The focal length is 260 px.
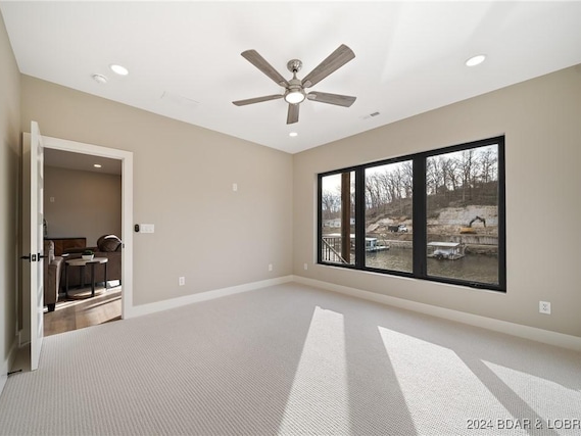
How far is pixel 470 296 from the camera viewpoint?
3.14 meters

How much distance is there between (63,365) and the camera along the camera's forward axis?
2.14 meters

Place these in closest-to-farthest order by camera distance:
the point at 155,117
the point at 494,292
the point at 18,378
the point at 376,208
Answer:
the point at 18,378 < the point at 494,292 < the point at 155,117 < the point at 376,208

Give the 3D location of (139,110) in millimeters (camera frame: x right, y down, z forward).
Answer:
(-1975, -1398, 3383)

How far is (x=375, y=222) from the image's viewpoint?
4.26 m

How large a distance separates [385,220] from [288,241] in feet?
6.59

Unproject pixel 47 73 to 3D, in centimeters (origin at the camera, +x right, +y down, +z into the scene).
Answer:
(-243, -145, 257)

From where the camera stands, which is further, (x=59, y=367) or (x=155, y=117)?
(x=155, y=117)

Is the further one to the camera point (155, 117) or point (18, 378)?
point (155, 117)

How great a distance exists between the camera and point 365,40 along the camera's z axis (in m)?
2.16

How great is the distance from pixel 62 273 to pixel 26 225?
2302 millimetres

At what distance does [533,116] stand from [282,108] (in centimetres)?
269

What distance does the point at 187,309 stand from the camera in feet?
11.6

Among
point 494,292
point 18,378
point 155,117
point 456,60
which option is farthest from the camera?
point 155,117

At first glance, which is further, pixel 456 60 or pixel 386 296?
pixel 386 296

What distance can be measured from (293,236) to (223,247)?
1642 millimetres

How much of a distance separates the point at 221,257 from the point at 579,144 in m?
4.39

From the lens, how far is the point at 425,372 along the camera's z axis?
210 cm

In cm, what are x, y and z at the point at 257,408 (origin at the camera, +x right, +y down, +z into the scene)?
(-21, 121, 167)

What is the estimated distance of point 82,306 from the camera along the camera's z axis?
12.1 feet

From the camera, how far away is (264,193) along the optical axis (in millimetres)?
4924

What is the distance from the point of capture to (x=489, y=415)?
5.39 feet

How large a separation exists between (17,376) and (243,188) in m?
3.38
